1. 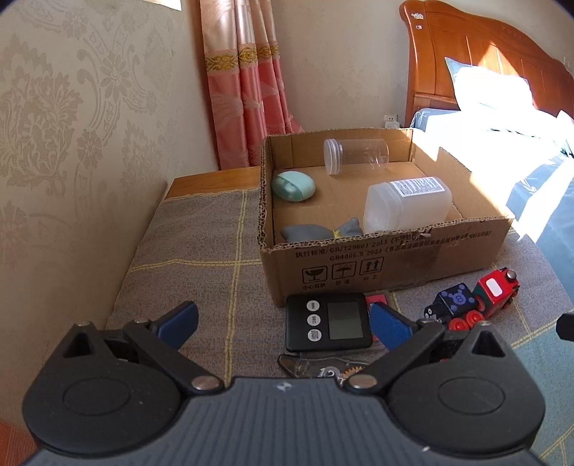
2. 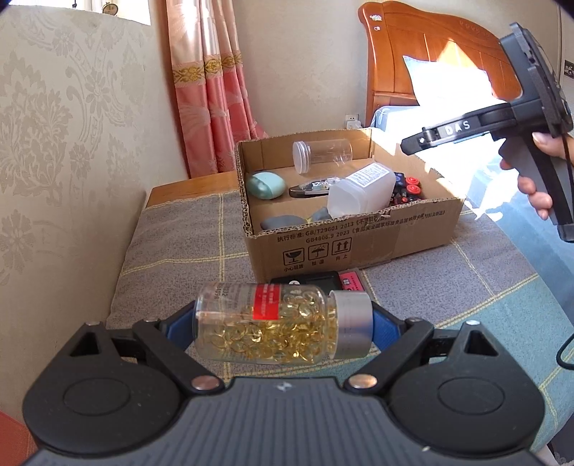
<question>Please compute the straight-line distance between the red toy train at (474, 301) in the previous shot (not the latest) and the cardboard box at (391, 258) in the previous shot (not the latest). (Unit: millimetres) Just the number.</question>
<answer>93</answer>
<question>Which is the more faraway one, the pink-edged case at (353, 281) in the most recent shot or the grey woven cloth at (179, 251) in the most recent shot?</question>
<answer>grey woven cloth</answer>
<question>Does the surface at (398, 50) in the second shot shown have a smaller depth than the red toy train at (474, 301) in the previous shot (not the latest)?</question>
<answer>No</answer>
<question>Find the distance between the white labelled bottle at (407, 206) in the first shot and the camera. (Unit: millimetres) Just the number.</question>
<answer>226</answer>
